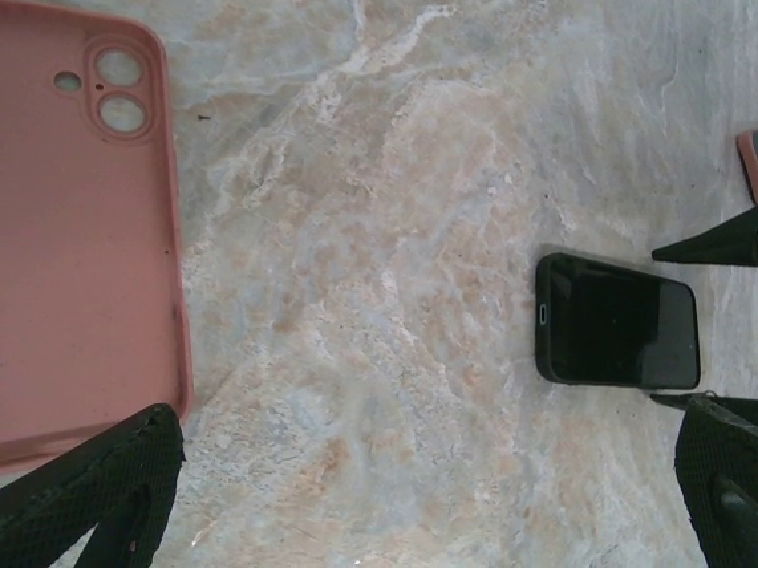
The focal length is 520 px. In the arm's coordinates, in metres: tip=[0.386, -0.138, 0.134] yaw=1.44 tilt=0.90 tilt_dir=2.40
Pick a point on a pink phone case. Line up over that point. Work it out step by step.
Pink phone case: pixel (77, 223)
Where the gripper would land: (234, 399)
Offset right in the picture ≈ -0.057 m
Offset up in the picture ≈ 0.060 m
Picture right, in the arm's axes = (cos(yaw), sin(yaw)) = (cos(1.44), sin(1.44)) = (0.130, 0.991)
Picture up, in the arm's axes = (-sin(yaw), cos(yaw)) = (-0.991, 0.130)
Move = offset right × picture right + offset up × picture up = -0.057 × (0.130, 0.991) + 0.060 × (-0.991, 0.130) = (-0.067, -0.049) m
Target = tip + move = (0.386, -0.138) + (-0.067, -0.049) = (0.319, -0.187) m
Length of the move = √((-0.067)² + (-0.049)²) = 0.083 m
Lined up to begin with (within 0.02 m)? 0.083 ≥ 0.02, so no
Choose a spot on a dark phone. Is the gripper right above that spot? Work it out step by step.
Dark phone: pixel (615, 324)
Where the gripper would land: (234, 399)
Offset right in the picture ≈ 0.223 m
Offset up in the picture ≈ 0.036 m
Picture right, in the arm's axes = (cos(yaw), sin(yaw)) = (cos(1.44), sin(1.44)) = (0.130, 0.991)
Picture up, in the arm's axes = (-sin(yaw), cos(yaw)) = (-0.991, 0.130)
Move = offset right × picture right + offset up × picture up = 0.223 × (0.130, 0.991) + 0.036 × (-0.991, 0.130) = (-0.007, 0.226) m
Target = tip + move = (0.386, -0.138) + (-0.007, 0.226) = (0.379, 0.088) m
Length of the move = √((-0.007)² + 0.226²) = 0.226 m
Lined up (within 0.02 m)? 0.226 ≥ 0.02, so no
